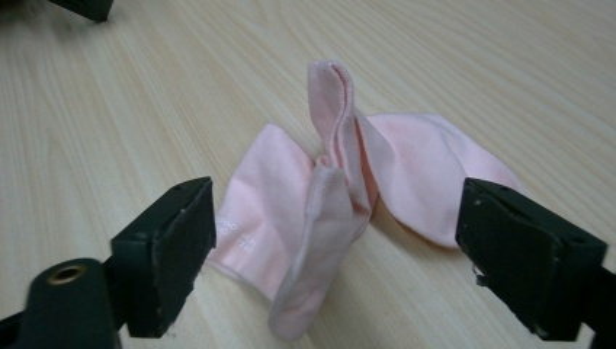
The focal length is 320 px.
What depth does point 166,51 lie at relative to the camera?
0.791ft

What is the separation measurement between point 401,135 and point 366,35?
106mm

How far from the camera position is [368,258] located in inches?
6.47

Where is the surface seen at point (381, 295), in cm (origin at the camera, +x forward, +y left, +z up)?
(15.5, -3.6, -6.0)

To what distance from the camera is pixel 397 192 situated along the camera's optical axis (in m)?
0.162

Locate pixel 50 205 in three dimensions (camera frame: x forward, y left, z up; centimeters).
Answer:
(18.3, 15.1, -1.9)

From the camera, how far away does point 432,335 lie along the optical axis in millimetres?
147

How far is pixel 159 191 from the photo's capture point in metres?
0.185

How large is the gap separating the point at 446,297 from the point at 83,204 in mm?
206

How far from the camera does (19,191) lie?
0.619 ft

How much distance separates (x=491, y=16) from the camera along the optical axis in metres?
0.251

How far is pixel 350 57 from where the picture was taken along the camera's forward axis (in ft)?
0.762

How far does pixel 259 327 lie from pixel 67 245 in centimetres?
11.6

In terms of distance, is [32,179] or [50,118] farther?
[50,118]

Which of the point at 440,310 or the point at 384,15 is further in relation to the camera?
the point at 384,15

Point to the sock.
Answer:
(342, 197)

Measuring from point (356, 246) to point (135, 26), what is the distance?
24.7 centimetres

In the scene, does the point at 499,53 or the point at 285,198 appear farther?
the point at 499,53
